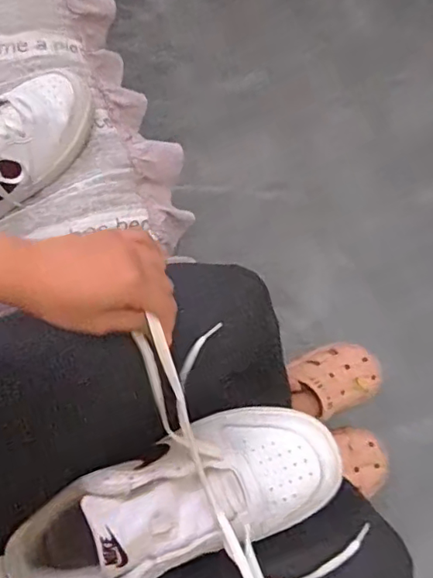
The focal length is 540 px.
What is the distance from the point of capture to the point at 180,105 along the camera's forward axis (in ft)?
3.609

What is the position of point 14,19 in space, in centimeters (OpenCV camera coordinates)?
(-23.7, -31.7, 58.4)

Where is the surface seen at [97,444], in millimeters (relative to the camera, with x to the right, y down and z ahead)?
(-95, 120, 422)

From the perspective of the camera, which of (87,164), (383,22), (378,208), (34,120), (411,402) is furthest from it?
(383,22)

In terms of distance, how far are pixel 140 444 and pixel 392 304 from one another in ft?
2.426

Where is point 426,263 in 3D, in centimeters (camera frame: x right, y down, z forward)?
(40.1, -5.5, 108.9)

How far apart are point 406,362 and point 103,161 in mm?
704

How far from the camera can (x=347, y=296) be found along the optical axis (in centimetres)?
103.7

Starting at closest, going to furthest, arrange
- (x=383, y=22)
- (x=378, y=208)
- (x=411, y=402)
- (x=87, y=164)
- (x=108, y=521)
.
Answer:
(x=108, y=521) → (x=87, y=164) → (x=411, y=402) → (x=378, y=208) → (x=383, y=22)

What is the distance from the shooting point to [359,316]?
1032mm

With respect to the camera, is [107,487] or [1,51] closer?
[107,487]

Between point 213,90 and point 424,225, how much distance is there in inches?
20.17

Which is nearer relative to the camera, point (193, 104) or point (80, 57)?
point (80, 57)

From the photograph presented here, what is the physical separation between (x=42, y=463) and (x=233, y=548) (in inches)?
5.96

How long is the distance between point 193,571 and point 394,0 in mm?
1353

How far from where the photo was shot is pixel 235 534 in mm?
393

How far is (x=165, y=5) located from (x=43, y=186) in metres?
0.879

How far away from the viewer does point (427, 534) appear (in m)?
0.944

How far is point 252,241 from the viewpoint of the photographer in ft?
3.304

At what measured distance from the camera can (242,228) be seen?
101.3 cm

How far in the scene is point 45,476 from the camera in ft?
1.333

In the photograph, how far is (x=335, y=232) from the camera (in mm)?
1053
